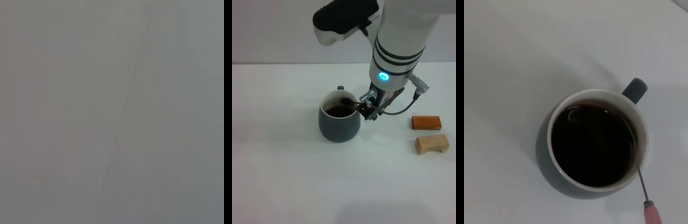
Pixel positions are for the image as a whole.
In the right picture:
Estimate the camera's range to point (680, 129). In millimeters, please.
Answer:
approximately 314 mm
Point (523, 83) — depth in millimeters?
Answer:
approximately 300 mm
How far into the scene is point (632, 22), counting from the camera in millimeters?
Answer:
approximately 341 mm
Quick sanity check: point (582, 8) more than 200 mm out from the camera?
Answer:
yes
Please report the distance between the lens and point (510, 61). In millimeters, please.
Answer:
approximately 304 mm
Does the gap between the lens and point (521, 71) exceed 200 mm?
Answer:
yes
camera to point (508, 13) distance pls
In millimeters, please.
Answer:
approximately 319 mm
